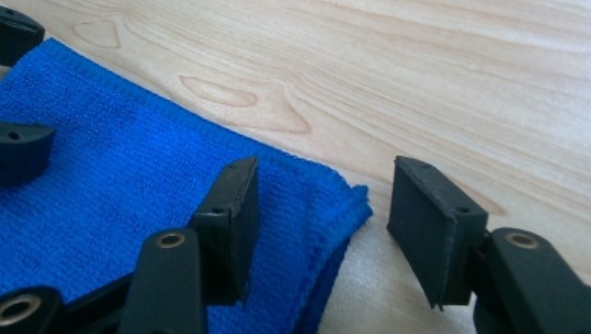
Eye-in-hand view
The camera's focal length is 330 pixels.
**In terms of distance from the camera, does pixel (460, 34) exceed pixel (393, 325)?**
Yes

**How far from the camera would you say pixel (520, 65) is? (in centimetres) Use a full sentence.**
Seen from the camera, pixel (520, 65) lies at a depth of 13.0 cm.

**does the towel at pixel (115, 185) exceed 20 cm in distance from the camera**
No

